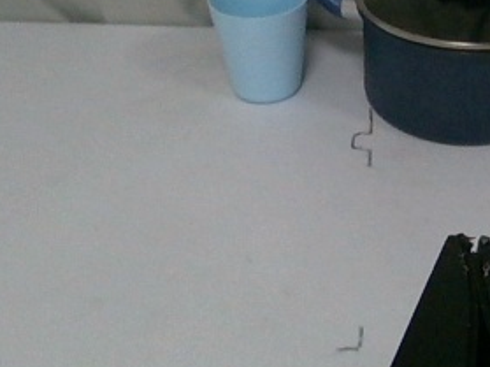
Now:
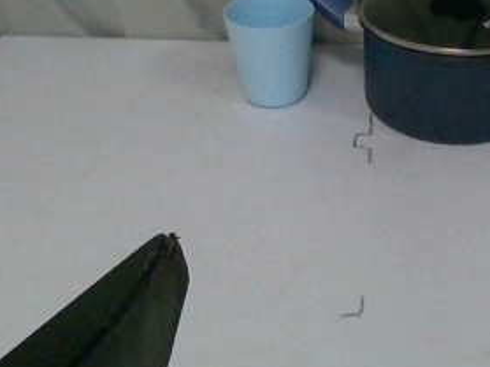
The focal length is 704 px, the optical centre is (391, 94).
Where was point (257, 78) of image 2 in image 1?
[245, 71]
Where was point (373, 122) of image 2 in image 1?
[373, 119]
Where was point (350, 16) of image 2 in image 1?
[348, 3]
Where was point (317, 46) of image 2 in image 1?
[312, 33]
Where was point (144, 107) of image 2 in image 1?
[123, 103]
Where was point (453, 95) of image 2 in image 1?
[462, 93]
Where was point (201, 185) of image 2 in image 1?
[183, 193]
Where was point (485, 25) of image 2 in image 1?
out of view
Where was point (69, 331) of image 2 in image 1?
on the gripper
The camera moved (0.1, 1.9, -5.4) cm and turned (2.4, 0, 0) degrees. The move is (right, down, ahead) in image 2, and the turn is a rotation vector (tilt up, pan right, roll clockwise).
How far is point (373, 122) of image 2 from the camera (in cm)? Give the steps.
Match in image 1: (373, 119)
Lens distortion: small
With the camera's turn undone = (373, 119) rotated by (-2.4, 0, 0) degrees = (373, 149)
Parallax in y = 149 − 122 = 27 px
Pixels from centre = 149 − 94 = 55 px
Depth = (focal length × move down − pixels from centre × move ahead) ÷ parallax = (704 × 1.9 − 55 × (-5.4)) ÷ 27 = (1337.6 − (-297)) ÷ 27 = 1634.6 ÷ 27 = 60.5 cm
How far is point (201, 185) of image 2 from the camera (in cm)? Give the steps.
Match in image 1: (183, 193)
Lens distortion: small
With the camera's turn undone = (183, 193) rotated by (-2.4, 0, 0) degrees = (182, 223)
Parallax in y = 223 − 185 = 38 px
Pixels from centre = 223 − 94 = 129 px
Depth = (focal length × move down − pixels from centre × move ahead) ÷ parallax = (704 × 1.9 − 129 × (-5.4)) ÷ 38 = (1337.6 − (-696.6)) ÷ 38 = 2034.2 ÷ 38 = 53.5 cm
